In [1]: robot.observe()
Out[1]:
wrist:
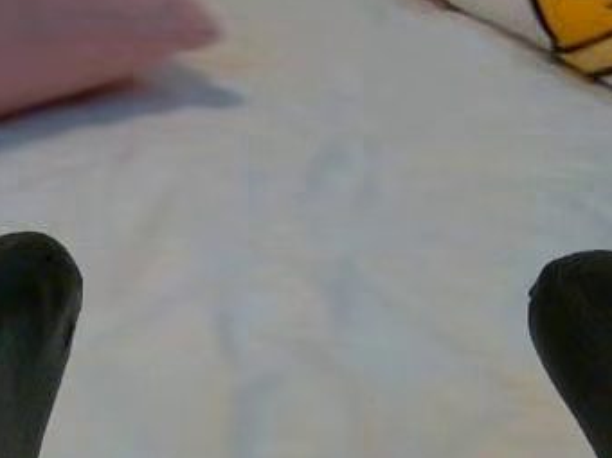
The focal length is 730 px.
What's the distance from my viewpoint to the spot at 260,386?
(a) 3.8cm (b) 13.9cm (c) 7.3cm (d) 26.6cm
(d) 26.6cm
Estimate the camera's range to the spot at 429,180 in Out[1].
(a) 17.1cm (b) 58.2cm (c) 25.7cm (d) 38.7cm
(d) 38.7cm
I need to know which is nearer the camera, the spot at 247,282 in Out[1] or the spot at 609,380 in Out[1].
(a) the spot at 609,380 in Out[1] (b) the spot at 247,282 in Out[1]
(a) the spot at 609,380 in Out[1]
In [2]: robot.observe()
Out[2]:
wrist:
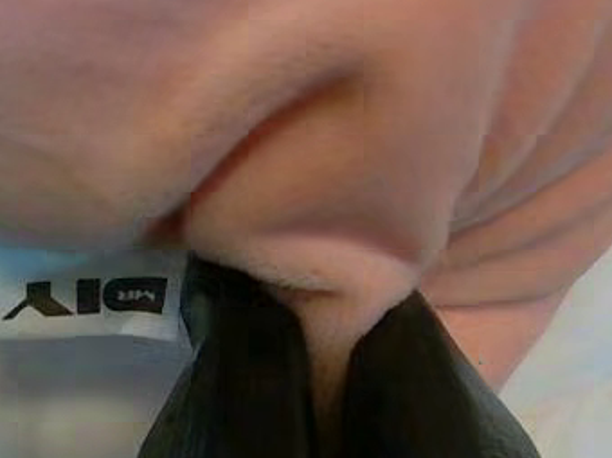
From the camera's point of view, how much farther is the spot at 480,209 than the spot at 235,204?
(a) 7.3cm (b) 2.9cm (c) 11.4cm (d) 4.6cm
(b) 2.9cm
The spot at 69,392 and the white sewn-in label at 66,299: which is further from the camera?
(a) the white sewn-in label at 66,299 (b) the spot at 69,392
(b) the spot at 69,392
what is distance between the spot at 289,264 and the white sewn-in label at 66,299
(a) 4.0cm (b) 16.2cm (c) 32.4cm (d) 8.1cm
(a) 4.0cm
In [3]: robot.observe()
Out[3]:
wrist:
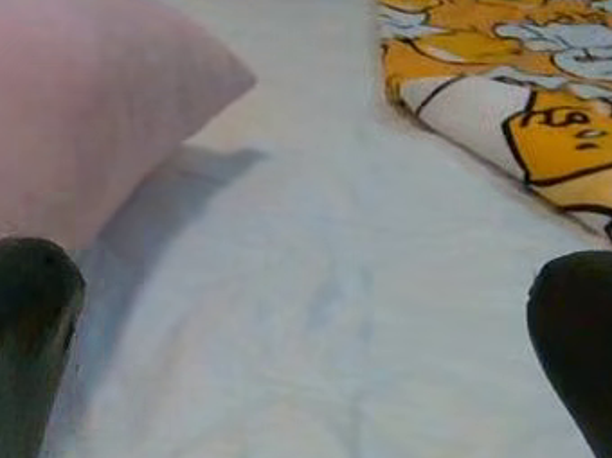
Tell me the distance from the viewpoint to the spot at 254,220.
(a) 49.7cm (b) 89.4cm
(a) 49.7cm
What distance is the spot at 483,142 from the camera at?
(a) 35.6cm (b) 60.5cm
(b) 60.5cm
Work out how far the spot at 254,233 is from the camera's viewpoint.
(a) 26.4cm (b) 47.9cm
(b) 47.9cm
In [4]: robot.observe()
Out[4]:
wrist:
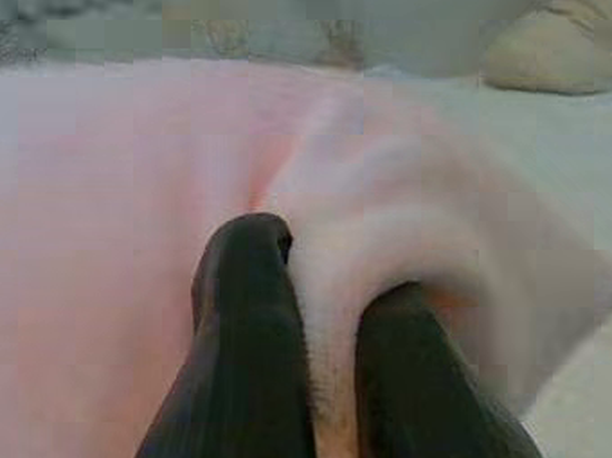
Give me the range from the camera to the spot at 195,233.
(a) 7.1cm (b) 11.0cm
(b) 11.0cm
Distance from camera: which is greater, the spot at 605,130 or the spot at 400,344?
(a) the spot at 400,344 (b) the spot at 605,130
(b) the spot at 605,130
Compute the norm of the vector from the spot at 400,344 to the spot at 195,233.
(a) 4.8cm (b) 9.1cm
(a) 4.8cm
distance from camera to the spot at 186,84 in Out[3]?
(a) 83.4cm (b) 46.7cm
(b) 46.7cm
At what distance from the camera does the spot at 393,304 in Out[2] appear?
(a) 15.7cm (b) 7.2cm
(b) 7.2cm
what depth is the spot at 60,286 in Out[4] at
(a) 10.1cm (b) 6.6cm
(a) 10.1cm
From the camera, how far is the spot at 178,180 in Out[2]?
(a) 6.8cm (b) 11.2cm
(a) 6.8cm
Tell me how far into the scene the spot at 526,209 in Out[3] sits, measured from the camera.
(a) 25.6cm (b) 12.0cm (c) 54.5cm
(c) 54.5cm
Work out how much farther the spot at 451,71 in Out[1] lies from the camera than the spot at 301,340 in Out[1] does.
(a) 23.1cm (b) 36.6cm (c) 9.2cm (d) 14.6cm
(a) 23.1cm
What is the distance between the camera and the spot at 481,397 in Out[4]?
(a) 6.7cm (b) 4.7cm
(a) 6.7cm
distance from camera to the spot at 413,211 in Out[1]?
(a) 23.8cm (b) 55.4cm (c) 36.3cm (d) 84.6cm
(c) 36.3cm
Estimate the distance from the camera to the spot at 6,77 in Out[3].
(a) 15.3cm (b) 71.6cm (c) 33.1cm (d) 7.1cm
(c) 33.1cm
